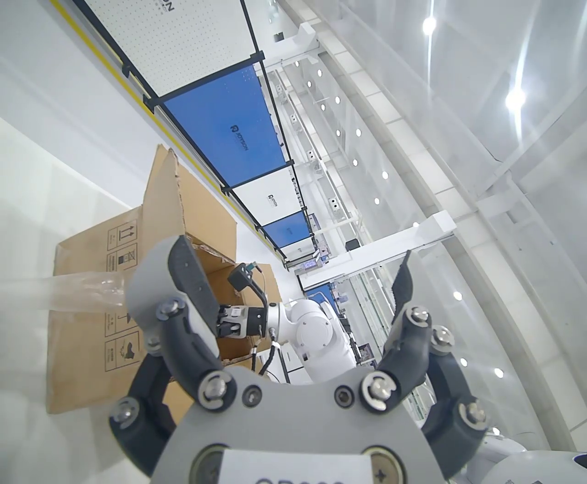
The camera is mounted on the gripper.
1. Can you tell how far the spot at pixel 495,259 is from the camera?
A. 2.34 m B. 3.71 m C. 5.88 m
C.
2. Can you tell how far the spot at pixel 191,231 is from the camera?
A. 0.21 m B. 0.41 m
B.
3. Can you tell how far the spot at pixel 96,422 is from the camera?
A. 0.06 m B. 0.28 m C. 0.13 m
B.
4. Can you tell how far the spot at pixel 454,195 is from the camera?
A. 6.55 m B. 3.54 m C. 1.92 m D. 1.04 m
A.
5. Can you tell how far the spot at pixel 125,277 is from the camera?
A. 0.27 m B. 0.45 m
A.
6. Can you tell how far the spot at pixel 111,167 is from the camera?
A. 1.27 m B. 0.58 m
A.
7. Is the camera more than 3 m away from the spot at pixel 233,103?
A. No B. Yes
A.
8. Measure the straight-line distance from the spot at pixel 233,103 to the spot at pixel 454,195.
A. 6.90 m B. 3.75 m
A.
